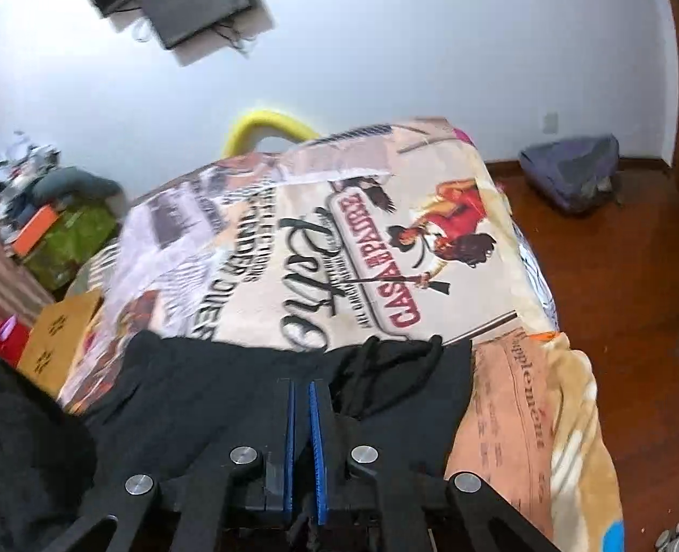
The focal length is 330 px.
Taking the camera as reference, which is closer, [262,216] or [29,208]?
[262,216]

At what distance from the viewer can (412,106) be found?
1213 millimetres

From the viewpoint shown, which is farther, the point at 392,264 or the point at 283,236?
the point at 283,236

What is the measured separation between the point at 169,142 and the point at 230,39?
1.924 feet

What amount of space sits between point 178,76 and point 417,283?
4.325 ft

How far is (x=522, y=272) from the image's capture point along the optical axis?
1.362 feet

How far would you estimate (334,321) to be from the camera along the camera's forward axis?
0.401 m

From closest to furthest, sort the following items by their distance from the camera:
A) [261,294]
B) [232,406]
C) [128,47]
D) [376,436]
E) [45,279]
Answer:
[376,436] → [232,406] → [261,294] → [128,47] → [45,279]

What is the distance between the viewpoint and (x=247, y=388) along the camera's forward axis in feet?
1.093

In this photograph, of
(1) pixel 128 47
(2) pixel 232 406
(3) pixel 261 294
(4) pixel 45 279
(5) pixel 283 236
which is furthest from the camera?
(4) pixel 45 279

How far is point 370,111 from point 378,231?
3.138ft

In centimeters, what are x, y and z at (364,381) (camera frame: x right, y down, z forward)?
(2.6, 10.2, 30.9)

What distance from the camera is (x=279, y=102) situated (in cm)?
121.6

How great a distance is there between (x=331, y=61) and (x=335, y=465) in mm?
1342

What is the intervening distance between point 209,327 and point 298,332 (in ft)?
0.388

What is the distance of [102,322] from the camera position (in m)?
0.559

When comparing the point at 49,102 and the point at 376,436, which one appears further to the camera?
the point at 49,102

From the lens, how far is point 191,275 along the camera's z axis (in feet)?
1.781

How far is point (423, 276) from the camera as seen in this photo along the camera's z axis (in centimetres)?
43.7

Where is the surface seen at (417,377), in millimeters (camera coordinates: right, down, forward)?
(76, 94, 297)

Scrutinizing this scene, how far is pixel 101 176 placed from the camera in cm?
141.0

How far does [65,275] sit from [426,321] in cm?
174.7

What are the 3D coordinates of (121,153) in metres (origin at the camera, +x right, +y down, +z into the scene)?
(-1.066, -0.660, 1.324)
